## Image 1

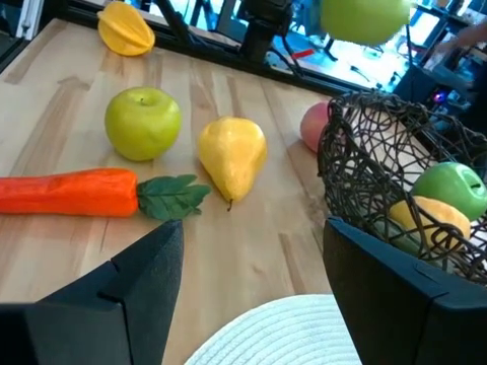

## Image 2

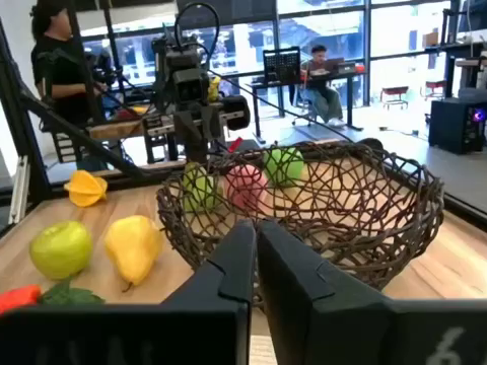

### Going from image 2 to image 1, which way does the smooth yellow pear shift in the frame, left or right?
Right

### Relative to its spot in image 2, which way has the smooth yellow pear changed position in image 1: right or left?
Right

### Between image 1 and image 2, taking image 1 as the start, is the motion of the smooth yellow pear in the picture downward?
Yes

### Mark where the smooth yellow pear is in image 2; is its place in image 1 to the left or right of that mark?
Right

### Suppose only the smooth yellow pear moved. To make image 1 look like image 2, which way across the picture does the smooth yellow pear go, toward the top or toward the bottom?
Toward the bottom

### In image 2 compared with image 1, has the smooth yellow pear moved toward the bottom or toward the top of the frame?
Toward the bottom

